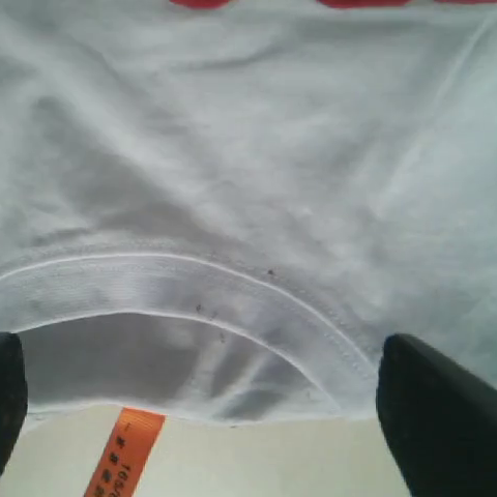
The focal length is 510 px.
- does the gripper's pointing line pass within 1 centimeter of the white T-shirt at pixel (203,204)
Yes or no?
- no
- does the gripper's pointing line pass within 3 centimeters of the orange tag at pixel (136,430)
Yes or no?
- no
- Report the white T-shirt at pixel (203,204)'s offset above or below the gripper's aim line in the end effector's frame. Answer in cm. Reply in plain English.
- You'd move 2.1 centimeters up.
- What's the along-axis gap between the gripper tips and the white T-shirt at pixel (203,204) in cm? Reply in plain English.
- That'd be 5.9 centimeters.
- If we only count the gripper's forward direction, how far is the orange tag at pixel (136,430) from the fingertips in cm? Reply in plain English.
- 3.6 centimeters forward.
